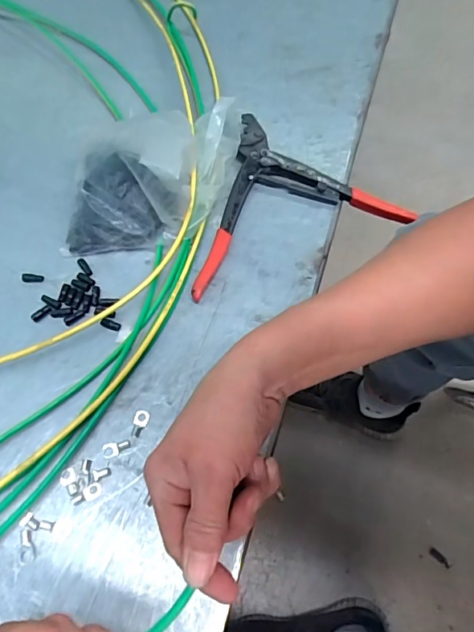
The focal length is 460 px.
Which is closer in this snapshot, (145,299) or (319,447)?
(145,299)

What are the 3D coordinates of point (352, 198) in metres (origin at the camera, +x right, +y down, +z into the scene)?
(0.139, -0.141, 0.552)

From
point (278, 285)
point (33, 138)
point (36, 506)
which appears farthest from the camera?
point (33, 138)

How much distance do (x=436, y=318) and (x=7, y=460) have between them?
0.38m

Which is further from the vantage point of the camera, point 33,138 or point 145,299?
point 33,138

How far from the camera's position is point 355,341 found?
31.8 cm

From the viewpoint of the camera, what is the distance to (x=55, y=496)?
39.9 centimetres

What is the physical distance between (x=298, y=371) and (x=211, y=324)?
0.18 metres

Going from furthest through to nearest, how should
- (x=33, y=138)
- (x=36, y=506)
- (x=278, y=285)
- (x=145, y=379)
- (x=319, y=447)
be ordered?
(x=319, y=447), (x=33, y=138), (x=278, y=285), (x=145, y=379), (x=36, y=506)

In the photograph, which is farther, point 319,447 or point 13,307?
point 319,447

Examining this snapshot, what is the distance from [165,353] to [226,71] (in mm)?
454

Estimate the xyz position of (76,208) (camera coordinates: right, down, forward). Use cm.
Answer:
(-17.1, -11.5, 49.2)

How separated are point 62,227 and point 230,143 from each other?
21.6 centimetres

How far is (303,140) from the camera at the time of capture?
1.965 ft

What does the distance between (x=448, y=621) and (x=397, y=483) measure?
0.22 meters

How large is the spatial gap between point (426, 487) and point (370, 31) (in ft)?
2.52

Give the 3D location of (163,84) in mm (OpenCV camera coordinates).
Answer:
(-98, -309, 615)

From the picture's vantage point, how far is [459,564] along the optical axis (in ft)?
2.53

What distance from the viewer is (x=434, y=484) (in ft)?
2.69

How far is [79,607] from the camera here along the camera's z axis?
367mm

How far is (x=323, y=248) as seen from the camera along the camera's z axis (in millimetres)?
525

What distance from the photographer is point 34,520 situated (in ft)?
1.28

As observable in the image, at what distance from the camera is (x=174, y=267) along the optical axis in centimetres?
49.4
